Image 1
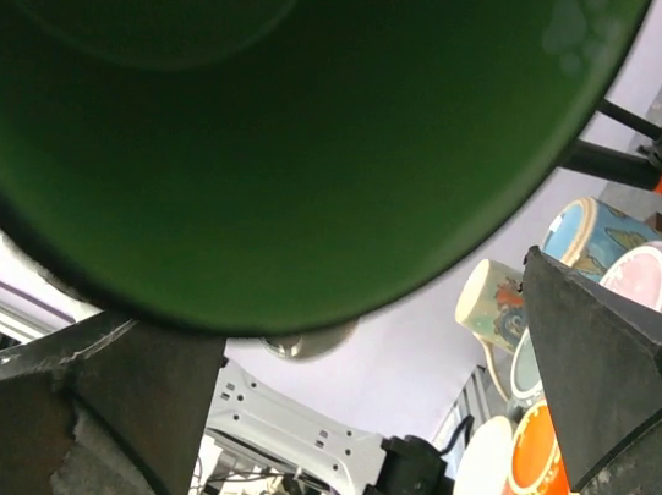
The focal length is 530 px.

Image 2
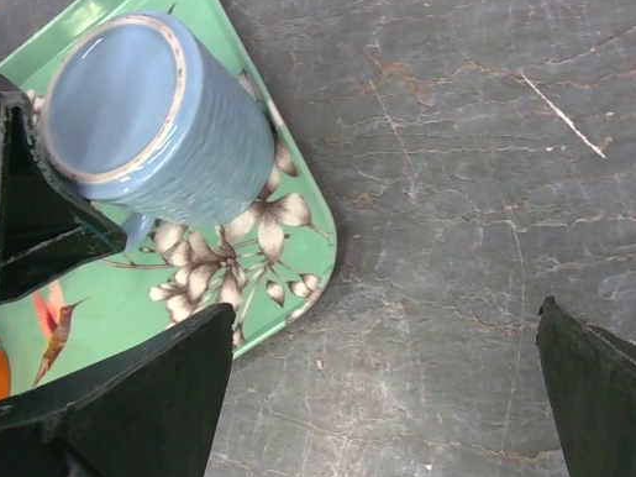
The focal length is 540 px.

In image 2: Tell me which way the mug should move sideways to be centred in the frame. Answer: right
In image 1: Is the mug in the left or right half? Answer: right
